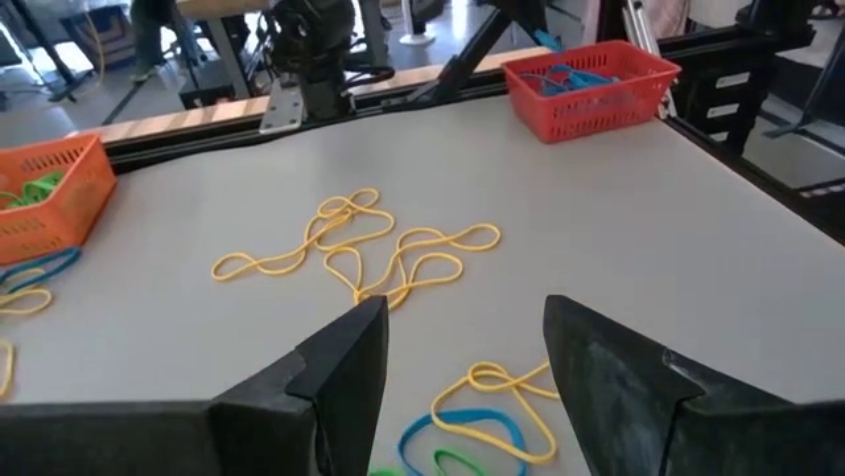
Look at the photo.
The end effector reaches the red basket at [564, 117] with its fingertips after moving 0.125 m right, 0.028 m up and 0.345 m forward.
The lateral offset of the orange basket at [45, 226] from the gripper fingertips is 0.350 m left.
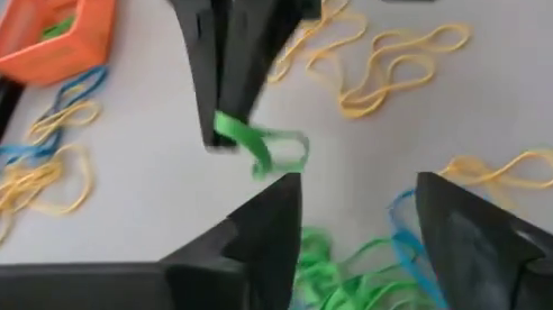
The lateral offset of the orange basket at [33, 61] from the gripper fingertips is 0.326 m left.
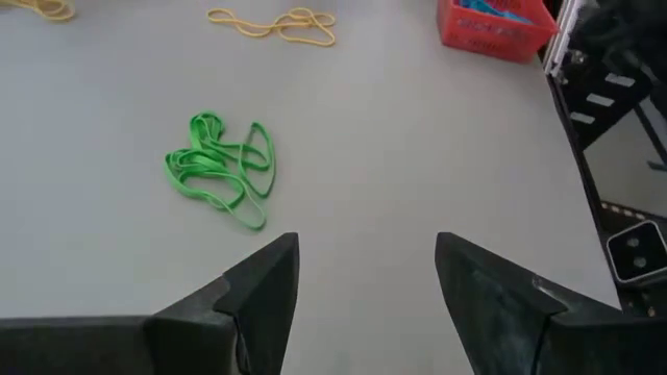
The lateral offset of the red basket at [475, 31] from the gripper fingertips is 0.170 m right.
